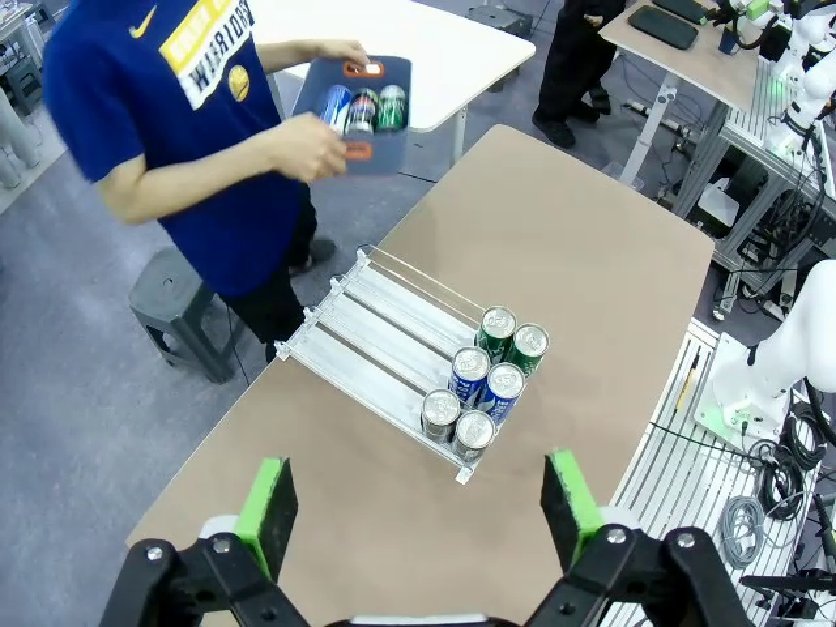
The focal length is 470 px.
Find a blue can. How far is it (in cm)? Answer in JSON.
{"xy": [472, 362], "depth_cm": 63.1}
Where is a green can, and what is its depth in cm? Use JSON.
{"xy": [529, 345], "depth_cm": 64.5}
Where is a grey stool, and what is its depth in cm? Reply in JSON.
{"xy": [170, 299], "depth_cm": 136.0}
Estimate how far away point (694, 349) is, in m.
0.953
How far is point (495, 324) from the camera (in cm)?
66.0
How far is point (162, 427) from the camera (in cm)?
158.5
